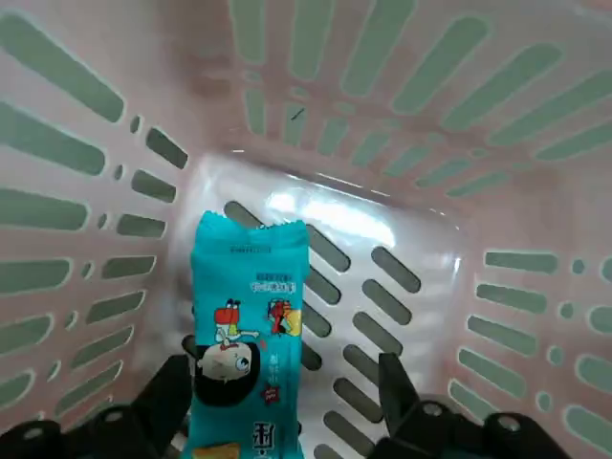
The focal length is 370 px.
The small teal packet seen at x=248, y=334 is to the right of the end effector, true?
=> no
